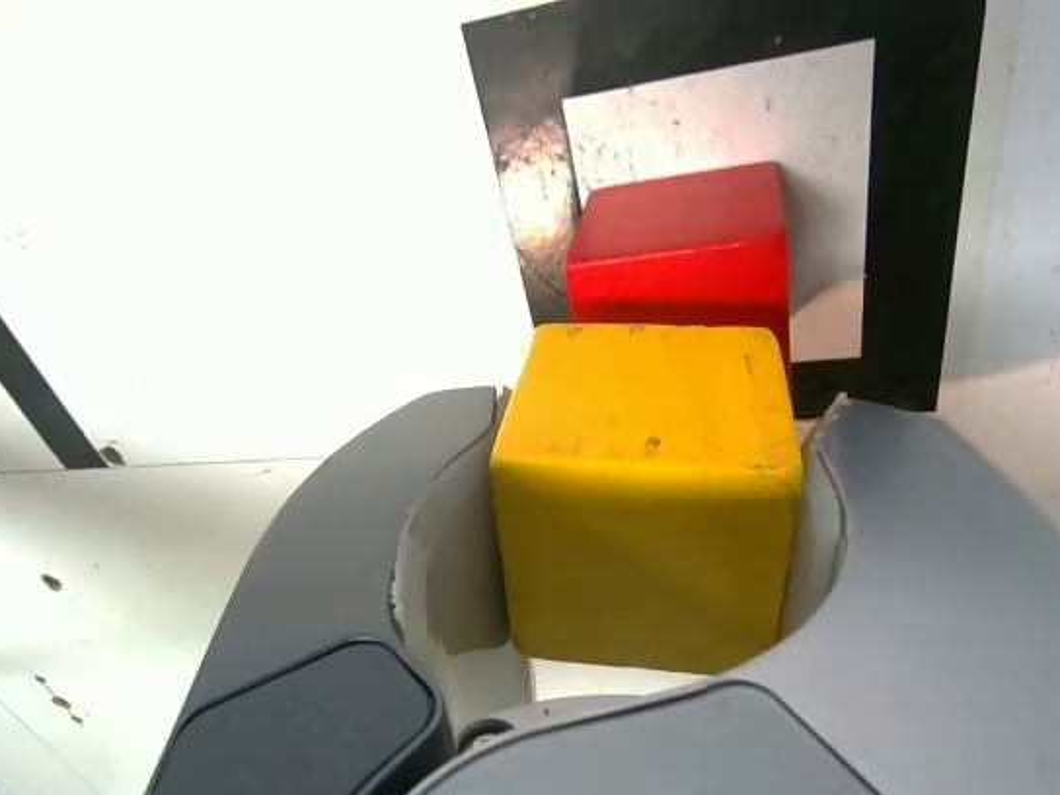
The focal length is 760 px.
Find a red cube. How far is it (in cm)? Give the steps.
Position in the image: (686, 248)
Opposite edges: (567, 265), (786, 265)
Span in pixels = 786 − 567 = 219 px
Actual span ≈ 3.9 cm
Distance from the camera = focal length × actual span / span in pixels = 760 × 3.9 / 219 = 13.5 cm
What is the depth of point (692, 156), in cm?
16.4
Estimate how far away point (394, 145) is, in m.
0.18
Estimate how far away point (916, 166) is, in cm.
15.6
